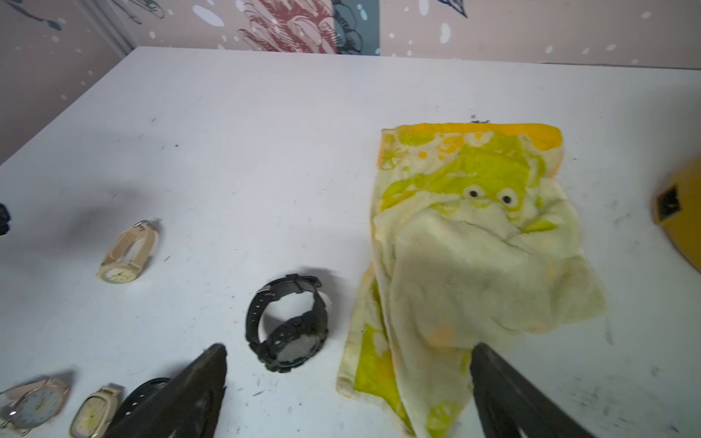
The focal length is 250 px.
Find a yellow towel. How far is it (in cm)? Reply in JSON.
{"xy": [473, 265], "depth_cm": 23.4}
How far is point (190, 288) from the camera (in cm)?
27.8
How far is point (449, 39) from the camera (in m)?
0.43
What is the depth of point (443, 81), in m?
0.39
